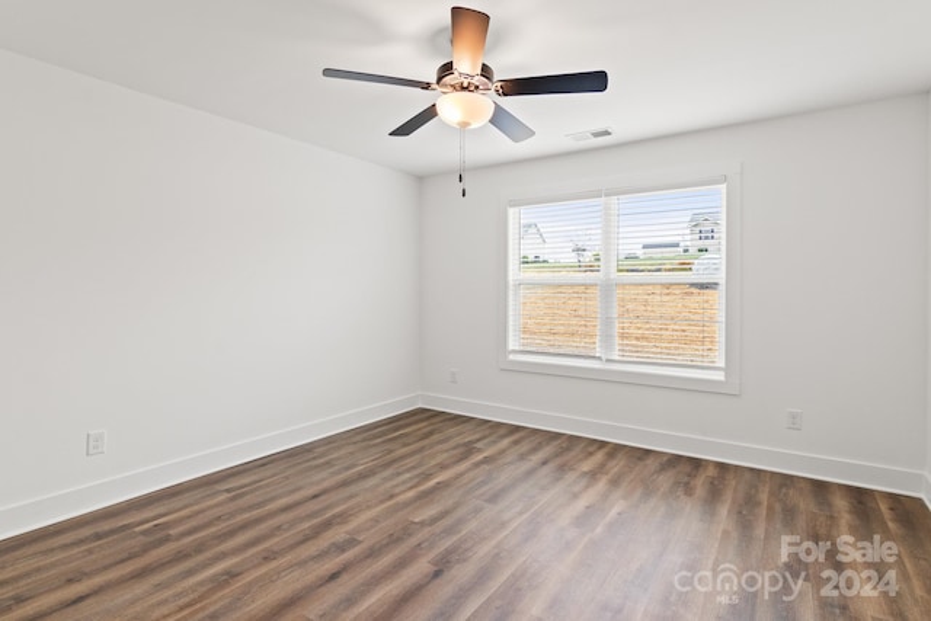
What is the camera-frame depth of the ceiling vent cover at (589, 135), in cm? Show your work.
Opposite edges: (568, 138), (612, 131)
Physical size across the view ≈ 34.1 cm
Size in pixels = √((612 - 568)² + (138 - 131)²) = 45 px
Focal length ≈ 480 px
Depth = focal length × physical size / size in pixels = 480 × 34.1 / 45 = 363.7 cm
